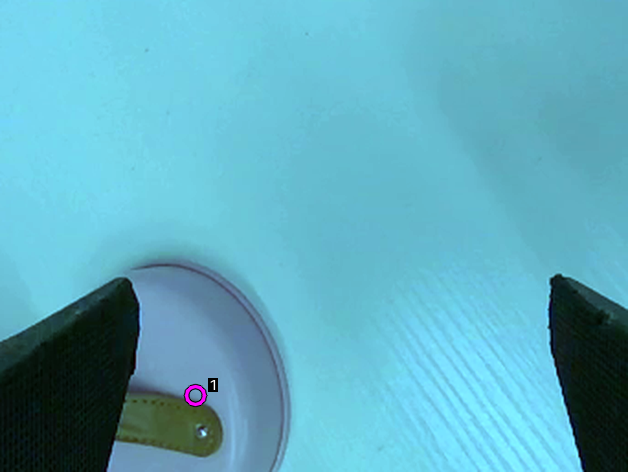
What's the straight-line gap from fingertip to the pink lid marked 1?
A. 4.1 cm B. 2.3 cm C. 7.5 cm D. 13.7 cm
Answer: D. 13.7 cm
